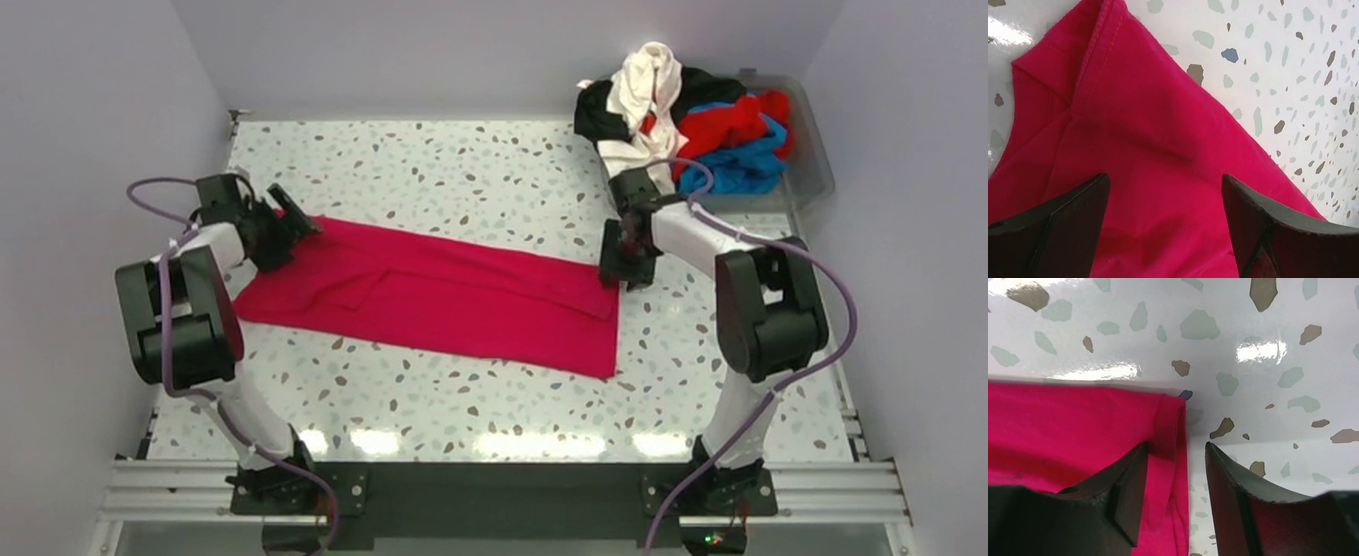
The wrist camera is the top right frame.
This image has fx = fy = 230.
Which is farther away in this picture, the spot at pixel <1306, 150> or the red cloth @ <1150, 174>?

The farther one is the spot at pixel <1306, 150>.

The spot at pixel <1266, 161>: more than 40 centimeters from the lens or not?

No

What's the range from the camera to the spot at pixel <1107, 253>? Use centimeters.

16 centimeters or so.

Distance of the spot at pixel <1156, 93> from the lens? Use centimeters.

Estimated at 14 centimeters.

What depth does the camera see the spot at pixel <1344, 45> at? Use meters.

The depth is 0.28 meters.

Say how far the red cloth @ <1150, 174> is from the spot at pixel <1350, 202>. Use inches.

My estimate is 18 inches.

